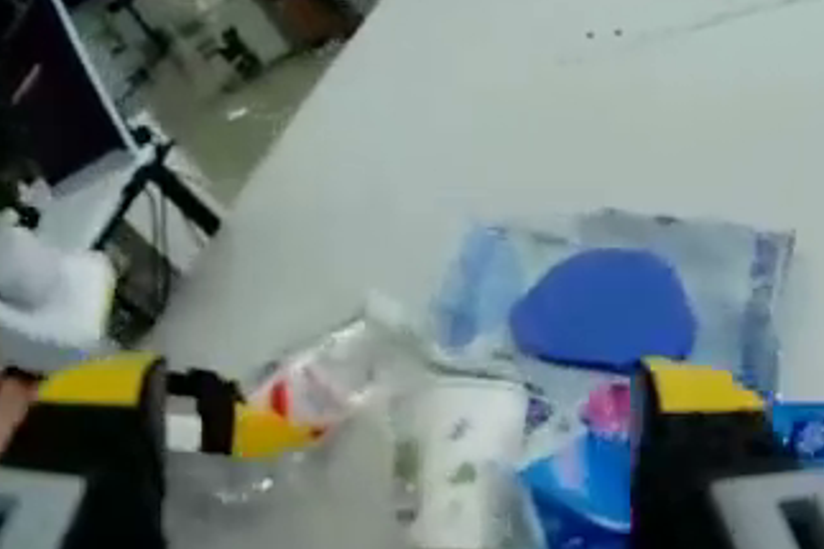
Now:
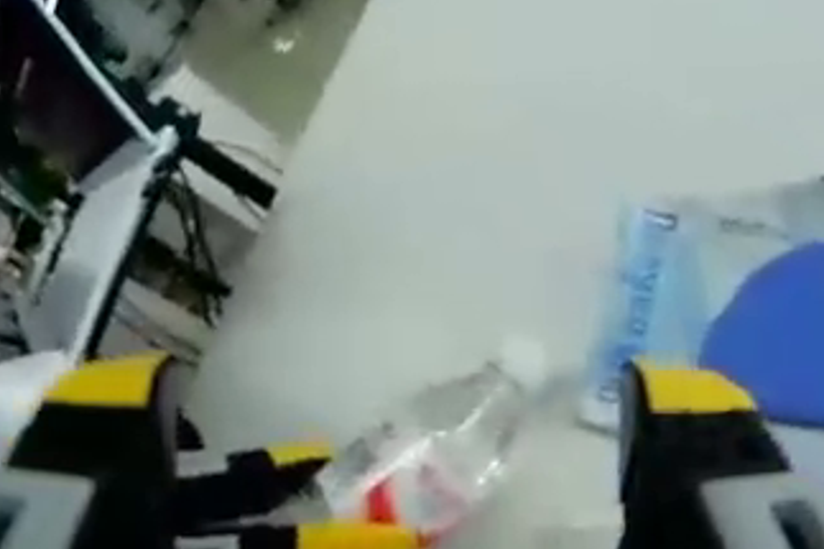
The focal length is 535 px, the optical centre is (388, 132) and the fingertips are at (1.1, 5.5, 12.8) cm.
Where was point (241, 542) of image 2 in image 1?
[198, 402]
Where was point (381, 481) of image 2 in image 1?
[281, 379]
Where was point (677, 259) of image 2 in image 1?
[501, 257]
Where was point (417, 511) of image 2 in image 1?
[305, 404]
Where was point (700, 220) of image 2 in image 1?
[521, 234]
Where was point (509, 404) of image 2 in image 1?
[375, 342]
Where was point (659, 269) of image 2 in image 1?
[488, 263]
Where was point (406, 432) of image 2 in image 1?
[300, 352]
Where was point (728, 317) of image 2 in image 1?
[532, 295]
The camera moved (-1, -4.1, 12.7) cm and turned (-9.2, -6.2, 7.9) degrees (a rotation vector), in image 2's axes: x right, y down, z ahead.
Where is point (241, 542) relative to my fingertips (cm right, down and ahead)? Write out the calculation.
Same point in image 1: (198, 402)
Lens distortion: too large to triangulate
Estimated depth ≈ 15.2 cm
Right of the camera ≈ -5.6 cm
Down from the camera ≈ 15.5 cm
Offset = (right, down, depth) - fingertips = (-5.6, 15.5, 15.2) - (1.1, 5.5, 12.8) = (-6.7, 10.0, 2.4) cm
Between the fingers? no
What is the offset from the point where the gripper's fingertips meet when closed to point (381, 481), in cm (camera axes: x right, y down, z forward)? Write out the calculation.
Same point in image 1: (281, 379)
Lens distortion: too large to triangulate
Estimated depth ≈ 18.0 cm
Right of the camera ≈ -0.3 cm
Down from the camera ≈ 13.9 cm
Offset = (right, down, depth) - fingertips = (-0.3, 13.9, 18.0) - (1.1, 5.5, 12.8) = (-1.4, 8.4, 5.2) cm
Between the fingers? no
